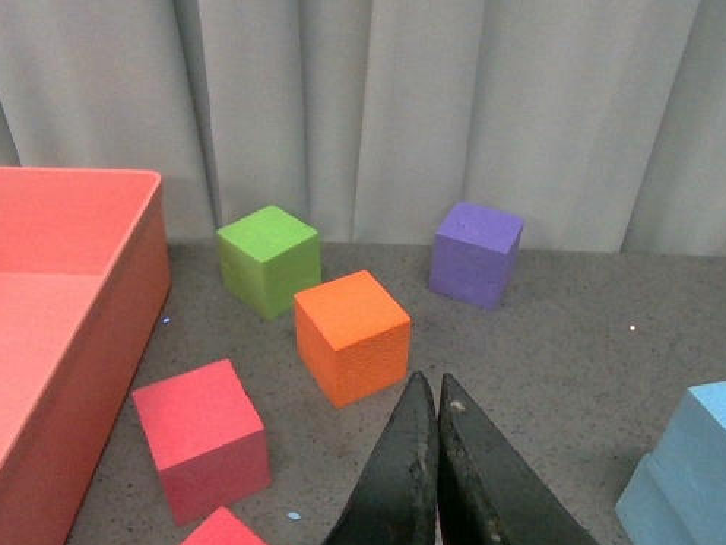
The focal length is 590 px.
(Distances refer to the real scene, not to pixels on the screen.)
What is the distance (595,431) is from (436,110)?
277 mm

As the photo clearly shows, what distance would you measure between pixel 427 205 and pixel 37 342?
34.5 cm

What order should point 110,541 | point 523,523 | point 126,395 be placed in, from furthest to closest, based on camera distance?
point 126,395 > point 110,541 > point 523,523

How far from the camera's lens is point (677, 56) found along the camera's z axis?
0.46m

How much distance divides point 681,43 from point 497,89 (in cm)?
14.4

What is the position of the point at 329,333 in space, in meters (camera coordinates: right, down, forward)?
(-0.022, 0.040, 0.381)

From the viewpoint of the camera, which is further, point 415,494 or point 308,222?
point 308,222

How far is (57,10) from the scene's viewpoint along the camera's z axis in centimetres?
45.1

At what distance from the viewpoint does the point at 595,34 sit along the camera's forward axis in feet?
1.48

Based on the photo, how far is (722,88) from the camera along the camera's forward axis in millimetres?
485

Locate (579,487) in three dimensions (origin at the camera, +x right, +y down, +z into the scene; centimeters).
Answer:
(13.7, 13.6, 36.1)

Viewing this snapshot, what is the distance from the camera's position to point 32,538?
27.9 centimetres

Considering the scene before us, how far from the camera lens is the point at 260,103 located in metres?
0.48

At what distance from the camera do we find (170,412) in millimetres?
324

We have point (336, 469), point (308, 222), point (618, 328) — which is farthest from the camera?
point (308, 222)

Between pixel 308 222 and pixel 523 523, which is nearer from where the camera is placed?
pixel 523 523

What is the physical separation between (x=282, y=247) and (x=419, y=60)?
18.0 centimetres

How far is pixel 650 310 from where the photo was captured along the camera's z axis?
1.680ft

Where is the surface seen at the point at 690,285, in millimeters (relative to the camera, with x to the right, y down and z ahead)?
(311, 12, 546)

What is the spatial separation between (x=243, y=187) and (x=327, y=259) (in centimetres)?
10.1

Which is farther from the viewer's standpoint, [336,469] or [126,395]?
[126,395]

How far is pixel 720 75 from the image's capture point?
0.48 m

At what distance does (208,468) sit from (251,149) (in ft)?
0.94
